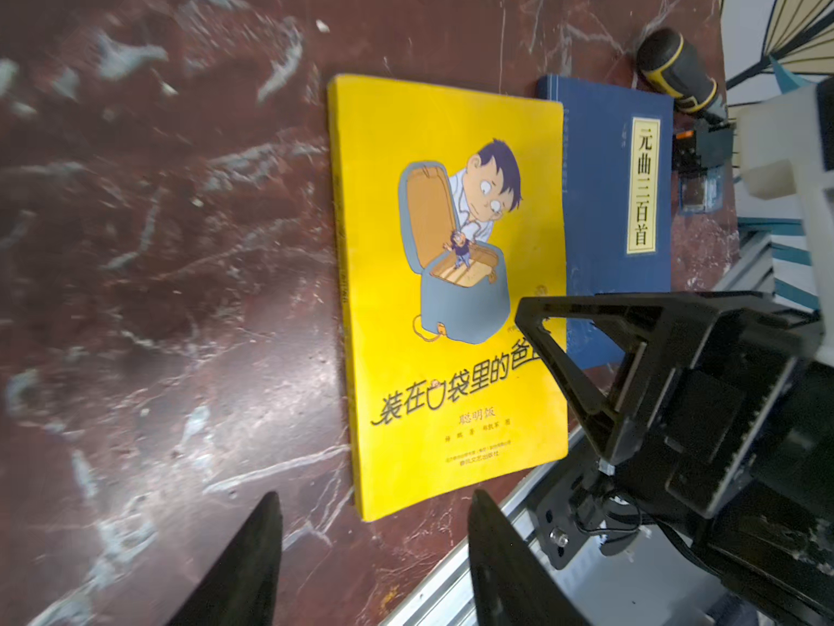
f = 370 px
<question>Sweeping your eyes across the image from right to left, which do you reach first, the dark portrait book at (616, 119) or the bright yellow cartoon-cover paperback?
A) the dark portrait book B) the bright yellow cartoon-cover paperback</question>
<answer>A)</answer>
<question>Annotating this image, I draw a line starting at the dark portrait book and ending at the gripper. Does it head left or right?
A) left B) right</question>
<answer>A)</answer>
